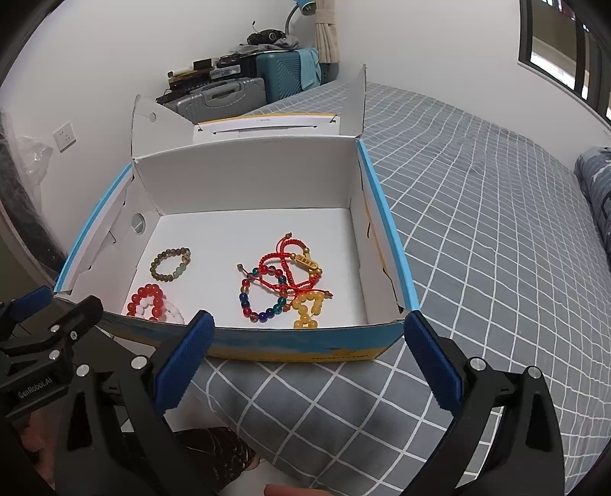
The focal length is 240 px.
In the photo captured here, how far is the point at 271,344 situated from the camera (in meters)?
0.164

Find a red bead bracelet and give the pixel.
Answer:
(147,297)

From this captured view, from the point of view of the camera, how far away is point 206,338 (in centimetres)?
9.8

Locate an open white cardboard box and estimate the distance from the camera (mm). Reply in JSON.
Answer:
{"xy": [244, 171], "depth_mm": 302}

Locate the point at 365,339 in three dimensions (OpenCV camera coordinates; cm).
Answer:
(3.8, 6.5, 15.7)

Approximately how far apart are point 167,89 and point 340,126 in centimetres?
77.2

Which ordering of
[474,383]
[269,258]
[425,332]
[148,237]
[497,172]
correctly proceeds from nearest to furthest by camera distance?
[474,383]
[425,332]
[269,258]
[148,237]
[497,172]

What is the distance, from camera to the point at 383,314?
18.7 cm

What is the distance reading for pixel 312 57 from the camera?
0.930 metres

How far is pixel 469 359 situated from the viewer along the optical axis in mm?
65

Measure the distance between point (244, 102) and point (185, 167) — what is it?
75.1cm

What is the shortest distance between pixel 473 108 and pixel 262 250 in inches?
46.73

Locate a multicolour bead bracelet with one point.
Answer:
[261, 296]

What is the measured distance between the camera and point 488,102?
710mm

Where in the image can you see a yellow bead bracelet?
(308, 307)

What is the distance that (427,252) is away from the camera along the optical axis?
0.304 m

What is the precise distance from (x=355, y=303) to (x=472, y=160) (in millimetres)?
647

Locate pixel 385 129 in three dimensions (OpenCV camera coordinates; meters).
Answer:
(0.240, -0.389, 0.676)

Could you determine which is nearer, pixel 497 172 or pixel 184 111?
pixel 497 172

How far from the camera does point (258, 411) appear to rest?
0.179 metres

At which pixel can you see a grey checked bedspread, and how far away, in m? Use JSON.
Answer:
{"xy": [496, 229], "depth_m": 0.352}

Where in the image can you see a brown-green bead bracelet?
(171,264)

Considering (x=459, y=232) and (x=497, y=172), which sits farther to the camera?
(x=497, y=172)
